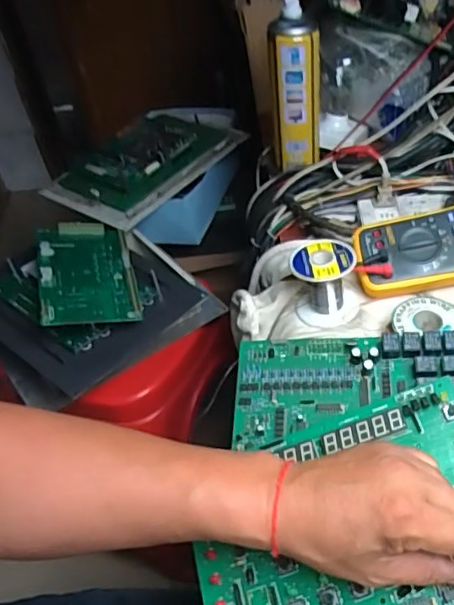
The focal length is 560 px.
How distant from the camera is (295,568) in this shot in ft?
1.226

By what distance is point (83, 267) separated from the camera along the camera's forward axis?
80.2cm

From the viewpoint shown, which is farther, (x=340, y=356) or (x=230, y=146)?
(x=230, y=146)

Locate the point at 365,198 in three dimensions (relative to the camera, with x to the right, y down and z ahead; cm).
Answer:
(17.8, -13.1, 68.7)

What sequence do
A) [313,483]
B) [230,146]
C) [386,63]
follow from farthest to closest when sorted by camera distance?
[230,146], [386,63], [313,483]

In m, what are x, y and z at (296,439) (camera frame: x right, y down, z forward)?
(0.055, 0.102, 0.416)

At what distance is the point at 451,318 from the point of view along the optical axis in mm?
502

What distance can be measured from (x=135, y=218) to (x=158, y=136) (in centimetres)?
17.4

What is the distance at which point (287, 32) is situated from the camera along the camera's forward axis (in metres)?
0.667

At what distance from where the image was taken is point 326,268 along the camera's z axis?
52.1cm

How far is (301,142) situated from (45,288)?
385 mm

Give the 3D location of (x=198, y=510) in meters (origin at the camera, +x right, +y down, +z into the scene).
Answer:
(-0.014, 0.125, 0.345)

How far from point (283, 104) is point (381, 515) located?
566 millimetres

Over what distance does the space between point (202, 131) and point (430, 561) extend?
33.25 inches

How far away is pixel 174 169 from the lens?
0.958 m

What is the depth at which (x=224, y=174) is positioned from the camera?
100.6 cm

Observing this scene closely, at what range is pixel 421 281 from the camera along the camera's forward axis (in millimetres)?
550

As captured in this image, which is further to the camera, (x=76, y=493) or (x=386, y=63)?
(x=386, y=63)

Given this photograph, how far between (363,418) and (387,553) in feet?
0.365

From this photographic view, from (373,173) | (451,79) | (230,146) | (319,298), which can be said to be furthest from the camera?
(230,146)

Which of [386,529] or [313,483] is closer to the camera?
[386,529]

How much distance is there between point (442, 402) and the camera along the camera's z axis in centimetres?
39.8

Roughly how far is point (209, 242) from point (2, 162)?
3.577ft
